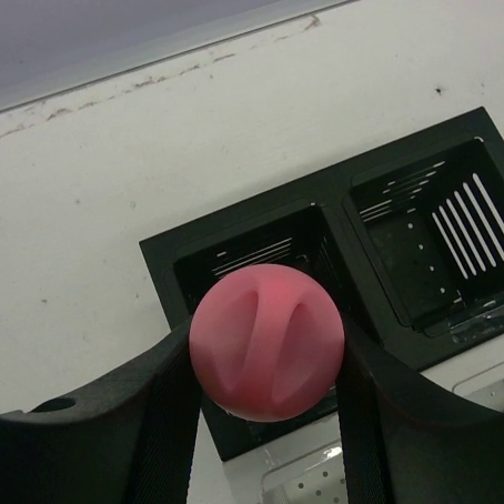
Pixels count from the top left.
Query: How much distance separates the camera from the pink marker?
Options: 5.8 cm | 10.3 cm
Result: 10.3 cm
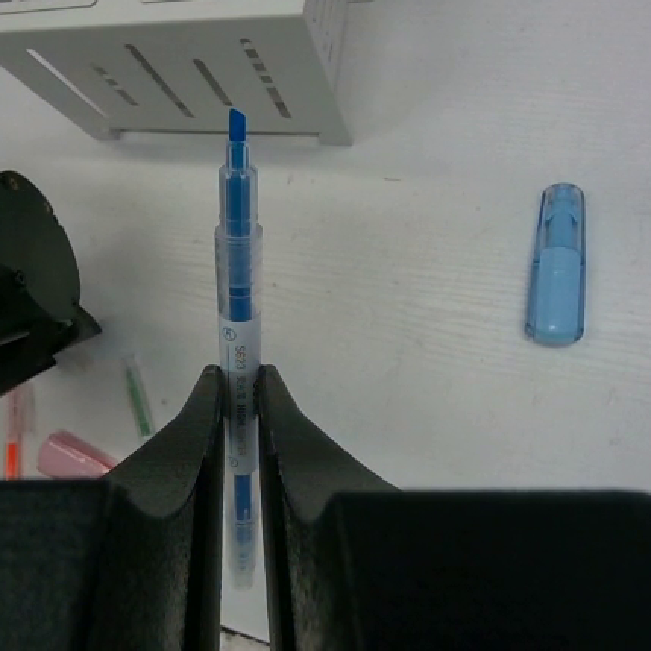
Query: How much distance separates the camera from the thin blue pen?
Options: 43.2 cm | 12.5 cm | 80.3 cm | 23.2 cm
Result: 12.5 cm
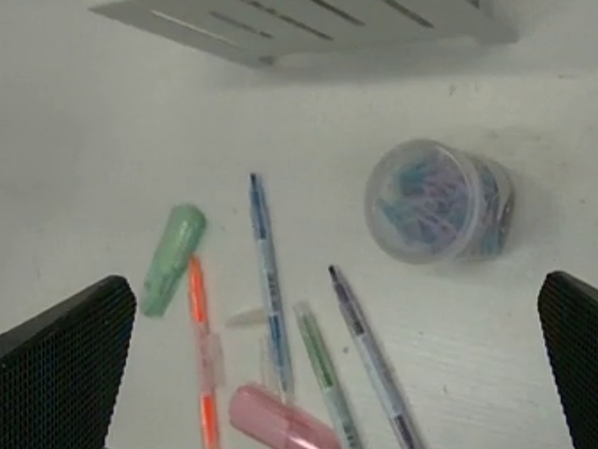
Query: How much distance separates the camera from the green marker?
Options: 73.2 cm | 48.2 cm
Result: 48.2 cm
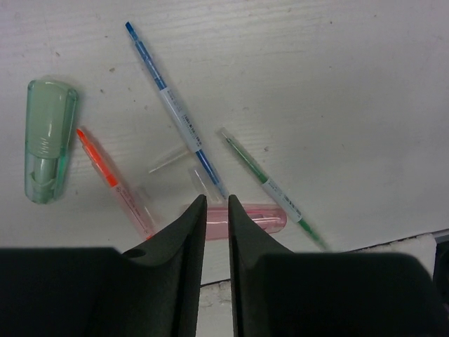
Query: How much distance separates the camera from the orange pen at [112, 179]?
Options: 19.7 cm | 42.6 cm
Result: 19.7 cm
